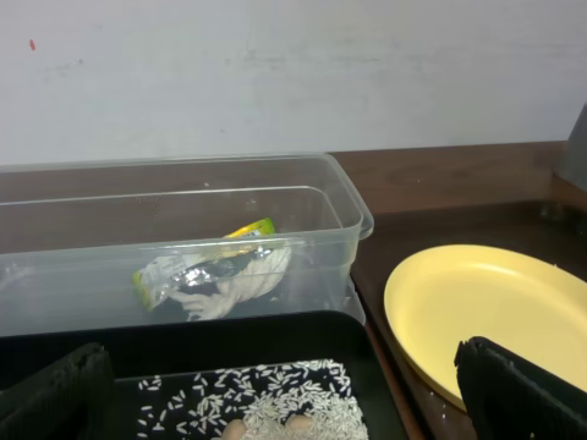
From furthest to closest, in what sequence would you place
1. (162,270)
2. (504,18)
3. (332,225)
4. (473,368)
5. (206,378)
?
1. (504,18)
2. (332,225)
3. (206,378)
4. (162,270)
5. (473,368)

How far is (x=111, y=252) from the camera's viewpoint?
22.8 centimetres

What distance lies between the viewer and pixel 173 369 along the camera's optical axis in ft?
0.88

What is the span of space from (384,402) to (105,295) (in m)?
0.18

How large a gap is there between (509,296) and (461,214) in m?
0.13

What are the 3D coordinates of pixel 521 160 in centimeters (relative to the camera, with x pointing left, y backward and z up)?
(-35.0, -61.8, 9.1)

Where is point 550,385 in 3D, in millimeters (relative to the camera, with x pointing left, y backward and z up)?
(-43, -68, -28)

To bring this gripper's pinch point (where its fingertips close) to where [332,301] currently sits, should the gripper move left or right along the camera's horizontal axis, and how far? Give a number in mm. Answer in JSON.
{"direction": "right", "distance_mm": 32}

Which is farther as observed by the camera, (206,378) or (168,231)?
(168,231)

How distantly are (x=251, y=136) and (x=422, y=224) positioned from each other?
0.28 meters

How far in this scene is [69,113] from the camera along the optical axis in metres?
0.52

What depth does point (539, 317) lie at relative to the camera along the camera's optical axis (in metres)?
0.33

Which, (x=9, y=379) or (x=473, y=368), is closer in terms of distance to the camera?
(x=473, y=368)

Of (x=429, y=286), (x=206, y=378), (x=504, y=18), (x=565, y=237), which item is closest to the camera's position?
(x=206, y=378)

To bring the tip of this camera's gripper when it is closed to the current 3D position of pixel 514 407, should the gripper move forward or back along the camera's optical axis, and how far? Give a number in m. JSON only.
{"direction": "back", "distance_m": 0.026}

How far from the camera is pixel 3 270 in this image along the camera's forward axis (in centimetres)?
22.0

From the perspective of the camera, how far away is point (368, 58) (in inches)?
22.16

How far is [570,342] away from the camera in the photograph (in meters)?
0.31

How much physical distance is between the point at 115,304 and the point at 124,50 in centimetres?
37.9

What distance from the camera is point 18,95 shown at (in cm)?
49.9

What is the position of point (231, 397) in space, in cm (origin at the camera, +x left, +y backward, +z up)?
(4.0, -25.6, -11.6)

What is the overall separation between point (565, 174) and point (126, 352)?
0.60 m

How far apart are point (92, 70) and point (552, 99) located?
0.70m

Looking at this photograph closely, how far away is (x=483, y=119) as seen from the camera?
25.51 inches

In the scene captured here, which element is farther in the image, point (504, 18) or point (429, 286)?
point (504, 18)

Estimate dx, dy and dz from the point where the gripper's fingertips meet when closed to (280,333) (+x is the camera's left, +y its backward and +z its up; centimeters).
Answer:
(0.5, -17.5, -4.3)

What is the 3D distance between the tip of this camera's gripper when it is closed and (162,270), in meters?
0.17
